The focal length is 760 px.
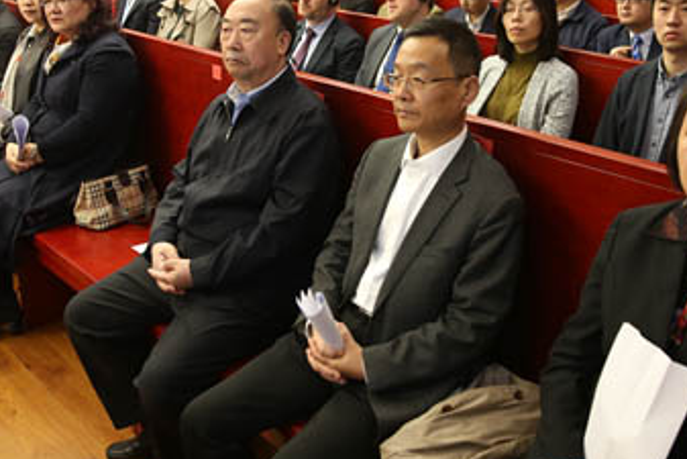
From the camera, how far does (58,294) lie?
9.12 ft

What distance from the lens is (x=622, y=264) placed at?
1214 millimetres

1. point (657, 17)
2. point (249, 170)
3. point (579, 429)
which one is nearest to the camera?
point (579, 429)

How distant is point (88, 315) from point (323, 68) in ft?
5.70

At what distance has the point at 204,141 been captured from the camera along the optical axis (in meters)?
2.03

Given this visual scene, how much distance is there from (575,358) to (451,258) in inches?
11.8

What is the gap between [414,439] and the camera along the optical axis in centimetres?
136

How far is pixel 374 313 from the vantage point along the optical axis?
1542mm

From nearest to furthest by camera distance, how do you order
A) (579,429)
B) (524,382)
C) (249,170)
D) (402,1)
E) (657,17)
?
1. (579,429)
2. (524,382)
3. (249,170)
4. (657,17)
5. (402,1)

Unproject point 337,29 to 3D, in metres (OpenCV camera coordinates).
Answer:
(-0.03, -0.90, 3.37)

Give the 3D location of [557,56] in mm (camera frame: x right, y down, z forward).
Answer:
(727, -588, 2492)

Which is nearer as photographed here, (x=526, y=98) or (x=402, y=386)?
(x=402, y=386)

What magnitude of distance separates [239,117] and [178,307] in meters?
0.50

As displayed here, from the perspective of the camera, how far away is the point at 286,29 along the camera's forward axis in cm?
200

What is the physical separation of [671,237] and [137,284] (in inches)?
53.4

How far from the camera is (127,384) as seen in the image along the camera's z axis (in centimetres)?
205

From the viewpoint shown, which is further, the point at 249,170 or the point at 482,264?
the point at 249,170

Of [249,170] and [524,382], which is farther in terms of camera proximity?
[249,170]

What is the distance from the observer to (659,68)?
2.19 meters

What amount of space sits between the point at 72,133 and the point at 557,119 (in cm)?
156

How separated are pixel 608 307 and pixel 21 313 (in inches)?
84.6

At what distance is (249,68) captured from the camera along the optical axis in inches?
75.4

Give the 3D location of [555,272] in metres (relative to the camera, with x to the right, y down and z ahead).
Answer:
(0.44, 0.09, 1.55)
